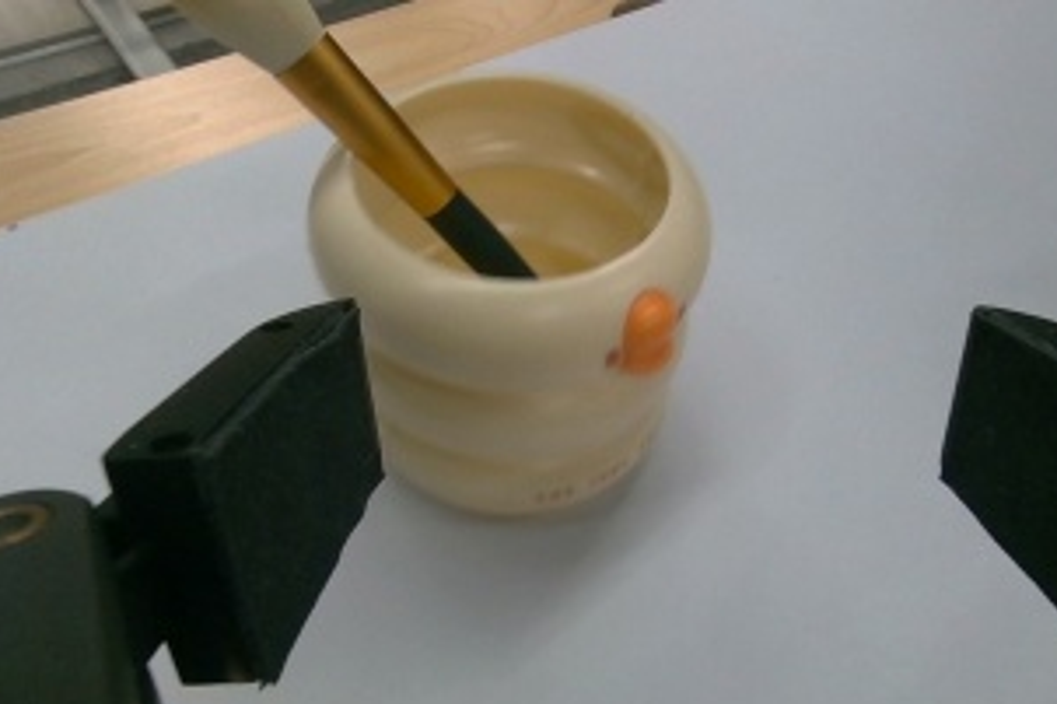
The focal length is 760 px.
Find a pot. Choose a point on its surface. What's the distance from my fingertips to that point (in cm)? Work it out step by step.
Where the fingertips would meet: at (653, 387), depth ≈ 10.8 cm
Pot: at (512, 330), depth ≈ 16.8 cm
Forward = object depth - fingertip depth = 16.8 - 10.8 = 6.0 cm
Right of the fingertips ≈ -2.8 cm
Down from the fingertips ≈ -1.5 cm
Total distance = √(forward² + right² + down²) = √(6.0² + (-2.8)² + (-1.5)²) = 6.8 cm
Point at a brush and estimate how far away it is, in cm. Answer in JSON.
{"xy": [376, 148], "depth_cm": 16.7}
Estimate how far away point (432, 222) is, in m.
0.18
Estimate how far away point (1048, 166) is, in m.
0.39
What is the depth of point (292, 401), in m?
0.08
